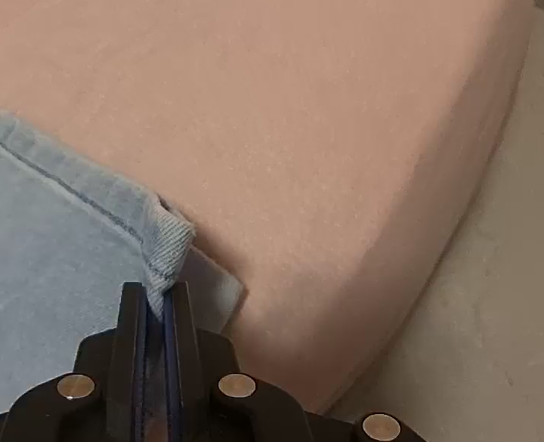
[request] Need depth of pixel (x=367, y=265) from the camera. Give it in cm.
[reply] ~15.3 centimeters
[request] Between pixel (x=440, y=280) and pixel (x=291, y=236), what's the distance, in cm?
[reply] ~51.3 centimeters
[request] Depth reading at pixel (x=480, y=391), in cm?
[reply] ~53.8 centimeters
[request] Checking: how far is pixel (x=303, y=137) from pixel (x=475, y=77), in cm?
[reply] ~8.6 centimeters
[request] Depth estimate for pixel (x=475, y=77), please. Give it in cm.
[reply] ~18.3 centimeters
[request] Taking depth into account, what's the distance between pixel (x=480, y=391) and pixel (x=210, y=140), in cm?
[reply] ~53.6 centimeters
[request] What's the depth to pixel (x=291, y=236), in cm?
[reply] ~15.3 centimeters
